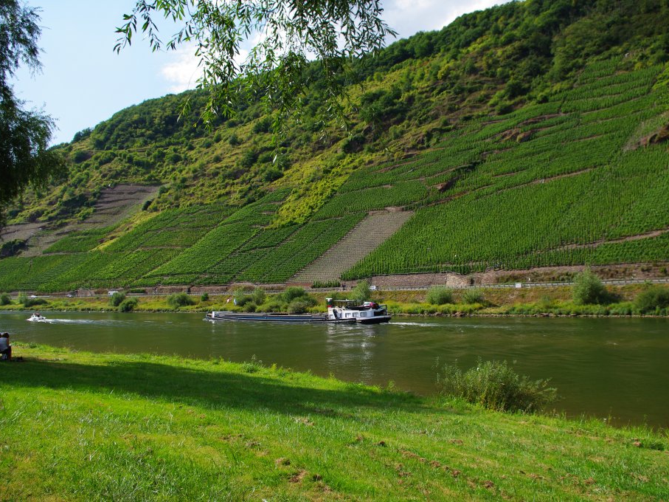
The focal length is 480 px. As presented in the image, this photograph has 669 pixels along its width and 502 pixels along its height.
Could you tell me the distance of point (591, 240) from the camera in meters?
52.8

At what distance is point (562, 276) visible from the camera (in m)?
50.1

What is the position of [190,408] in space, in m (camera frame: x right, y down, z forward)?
(-2.89, 3.17, 9.59)

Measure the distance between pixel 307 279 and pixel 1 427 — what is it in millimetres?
65453

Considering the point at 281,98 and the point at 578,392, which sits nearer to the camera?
the point at 281,98

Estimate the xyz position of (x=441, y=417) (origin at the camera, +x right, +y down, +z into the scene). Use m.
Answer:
(2.60, 4.05, 11.56)

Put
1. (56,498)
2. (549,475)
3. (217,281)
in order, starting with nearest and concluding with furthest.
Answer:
1. (56,498)
2. (549,475)
3. (217,281)

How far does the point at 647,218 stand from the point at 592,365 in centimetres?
3607

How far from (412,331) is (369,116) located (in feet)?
108

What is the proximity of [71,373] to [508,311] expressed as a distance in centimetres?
4159

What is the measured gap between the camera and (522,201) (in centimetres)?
6760

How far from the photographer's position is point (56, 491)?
15.5 ft

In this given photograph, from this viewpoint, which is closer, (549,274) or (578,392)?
(578,392)

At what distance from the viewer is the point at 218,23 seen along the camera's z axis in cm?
741

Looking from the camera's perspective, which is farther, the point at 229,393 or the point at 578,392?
the point at 578,392

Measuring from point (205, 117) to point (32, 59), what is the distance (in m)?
14.4

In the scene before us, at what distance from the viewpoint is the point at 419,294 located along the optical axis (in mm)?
58287

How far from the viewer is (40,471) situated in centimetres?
509

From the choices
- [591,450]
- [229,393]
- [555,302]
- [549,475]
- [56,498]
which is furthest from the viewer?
[555,302]

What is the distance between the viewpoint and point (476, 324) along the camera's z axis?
1640 inches

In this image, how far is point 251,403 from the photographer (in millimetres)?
11152

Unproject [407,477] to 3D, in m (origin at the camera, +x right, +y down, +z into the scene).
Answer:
(0.92, 2.84, 5.97)

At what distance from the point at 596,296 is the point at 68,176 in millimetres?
42900
